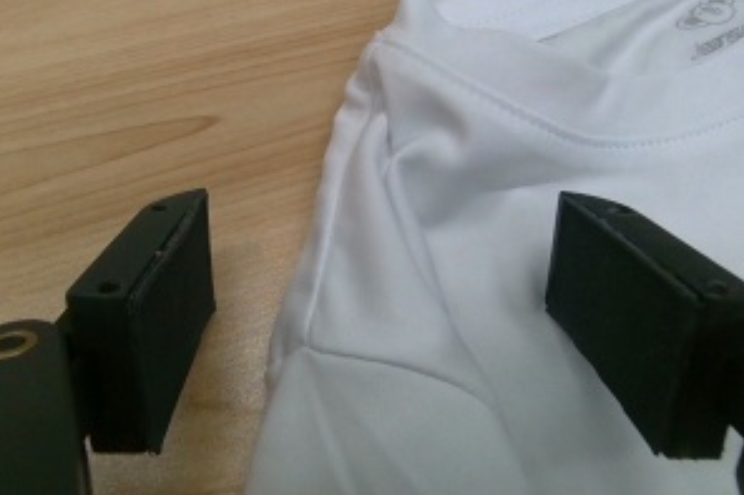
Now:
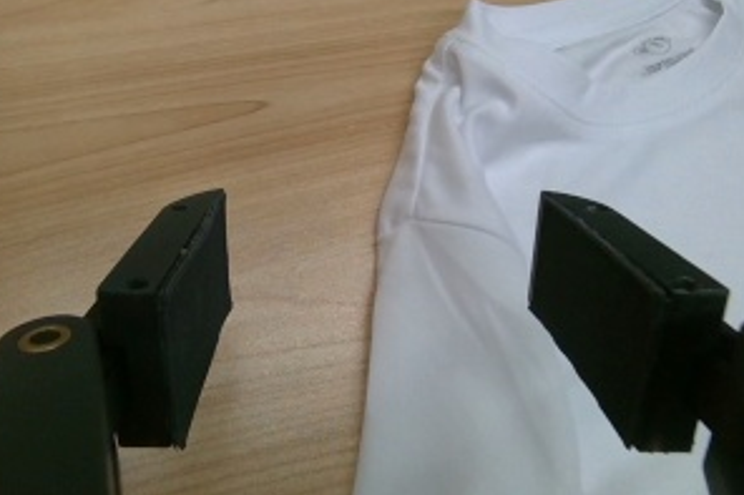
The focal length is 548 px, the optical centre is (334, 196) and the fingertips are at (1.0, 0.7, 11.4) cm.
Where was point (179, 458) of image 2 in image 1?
out of view
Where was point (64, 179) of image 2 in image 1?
out of view
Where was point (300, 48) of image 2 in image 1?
[267, 43]
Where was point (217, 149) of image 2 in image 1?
[144, 186]
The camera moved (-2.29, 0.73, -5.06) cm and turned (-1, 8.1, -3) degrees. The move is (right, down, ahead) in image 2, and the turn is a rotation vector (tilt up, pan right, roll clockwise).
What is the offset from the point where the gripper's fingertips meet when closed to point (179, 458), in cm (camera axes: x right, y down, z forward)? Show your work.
In image 1: out of view, so can't triangulate
Depth ≈ 12.3 cm
Right of the camera = (x - centre x) · depth / focal length = (179 - 334) · 12.3 / 548 = -3.5 cm
Down from the camera = (y - centre y) · depth / focal length = (458 - 196) · 12.3 / 548 = 5.9 cm
Offset = (right, down, depth) - fingertips = (-3.5, 5.9, 12.3) - (1.0, 0.7, 11.4) = (-4.5, 5.2, 0.9) cm
Is that point where the fingertips would close? no
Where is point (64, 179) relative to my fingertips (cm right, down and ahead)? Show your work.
In image 1: out of view, so can't triangulate
Depth ≈ 15.0 cm
Right of the camera = (x - centre x) · depth / focal length = (64 - 334) · 15.0 / 548 = -7.4 cm
Down from the camera = (y - centre y) · depth / focal length = (179 - 196) · 15.0 / 548 = -0.5 cm
Offset = (right, down, depth) - fingertips = (-7.4, -0.5, 15.0) - (1.0, 0.7, 11.4) = (-8.4, -1.2, 3.6) cm
Is that point where the fingertips would close? no
